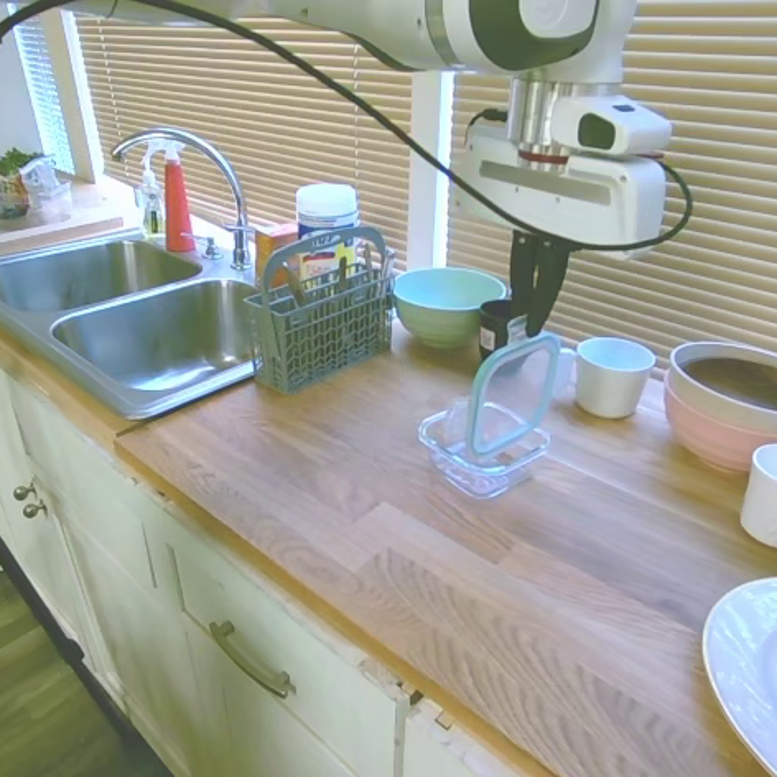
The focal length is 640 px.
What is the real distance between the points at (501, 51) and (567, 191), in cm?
14.1
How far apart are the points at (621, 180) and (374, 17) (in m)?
0.221
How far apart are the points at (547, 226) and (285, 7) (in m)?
0.266
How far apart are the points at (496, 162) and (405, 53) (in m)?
0.133
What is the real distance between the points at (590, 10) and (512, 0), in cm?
6.7
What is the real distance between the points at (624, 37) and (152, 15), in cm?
34.8
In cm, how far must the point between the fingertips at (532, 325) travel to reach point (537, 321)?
1.5
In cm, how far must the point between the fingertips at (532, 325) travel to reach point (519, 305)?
2.5
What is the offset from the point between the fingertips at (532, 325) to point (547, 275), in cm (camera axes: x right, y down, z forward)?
0.2, -3.9, -4.6
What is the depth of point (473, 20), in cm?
41.0
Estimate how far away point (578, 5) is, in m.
0.421
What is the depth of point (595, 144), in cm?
47.7
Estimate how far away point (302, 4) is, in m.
0.442
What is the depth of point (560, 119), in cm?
48.7
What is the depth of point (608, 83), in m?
0.482
